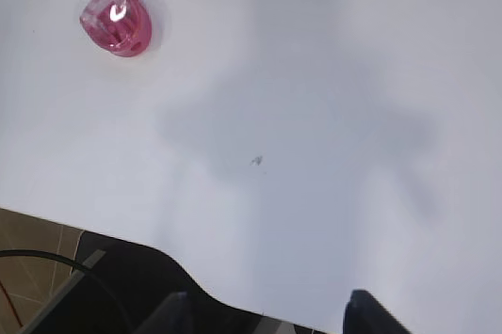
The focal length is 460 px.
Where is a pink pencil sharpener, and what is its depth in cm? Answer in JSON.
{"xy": [117, 23], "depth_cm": 28.2}
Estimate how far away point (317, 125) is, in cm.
28.7
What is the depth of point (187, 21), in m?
0.296
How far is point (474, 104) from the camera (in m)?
0.271
